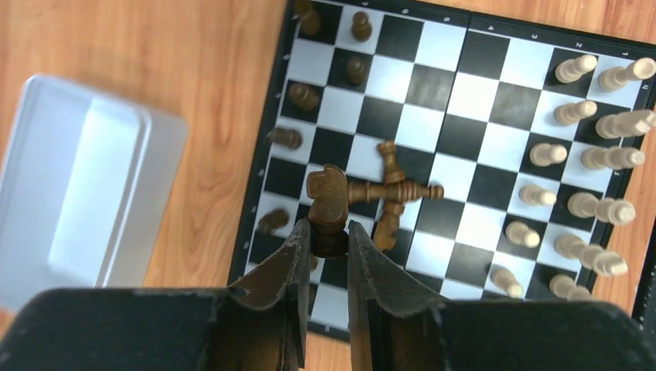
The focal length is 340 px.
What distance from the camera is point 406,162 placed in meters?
0.262

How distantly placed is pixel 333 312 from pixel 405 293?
0.221m

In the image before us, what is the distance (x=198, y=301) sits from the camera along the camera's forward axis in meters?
0.034

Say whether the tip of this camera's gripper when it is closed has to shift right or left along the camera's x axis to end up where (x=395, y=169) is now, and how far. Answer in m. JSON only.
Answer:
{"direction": "right", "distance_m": 0.047}

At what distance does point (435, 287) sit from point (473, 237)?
1.96 inches

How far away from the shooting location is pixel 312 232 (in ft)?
0.452

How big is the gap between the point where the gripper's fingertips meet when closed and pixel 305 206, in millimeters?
127

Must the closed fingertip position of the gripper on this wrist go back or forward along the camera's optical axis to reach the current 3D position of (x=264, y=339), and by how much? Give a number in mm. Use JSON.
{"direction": "back", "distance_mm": 104}

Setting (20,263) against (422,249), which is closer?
(422,249)

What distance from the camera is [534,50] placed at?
24.5 centimetres

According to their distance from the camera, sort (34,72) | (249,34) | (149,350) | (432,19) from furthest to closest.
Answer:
(34,72), (249,34), (432,19), (149,350)

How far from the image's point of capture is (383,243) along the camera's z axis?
257 millimetres

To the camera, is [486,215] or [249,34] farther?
[249,34]

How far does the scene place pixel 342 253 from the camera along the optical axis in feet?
0.457

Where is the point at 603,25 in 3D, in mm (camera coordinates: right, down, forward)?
(206, -125, 253)

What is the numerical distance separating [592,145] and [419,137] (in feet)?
0.413

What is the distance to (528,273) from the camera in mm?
258

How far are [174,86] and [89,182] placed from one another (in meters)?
0.124

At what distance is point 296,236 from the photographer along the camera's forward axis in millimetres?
120

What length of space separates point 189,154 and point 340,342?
0.217 meters

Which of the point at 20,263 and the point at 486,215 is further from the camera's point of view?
the point at 20,263

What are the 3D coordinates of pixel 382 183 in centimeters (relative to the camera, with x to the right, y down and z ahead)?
(3.8, -0.4, 26.6)

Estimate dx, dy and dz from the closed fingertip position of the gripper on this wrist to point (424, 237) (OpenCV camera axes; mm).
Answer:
(73, 21, 116)

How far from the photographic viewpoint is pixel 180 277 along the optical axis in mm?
312

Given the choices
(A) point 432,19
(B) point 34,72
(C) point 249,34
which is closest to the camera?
(A) point 432,19

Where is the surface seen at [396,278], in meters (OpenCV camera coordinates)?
(0.016, 0.023, 0.086)

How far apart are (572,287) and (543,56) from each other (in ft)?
0.556
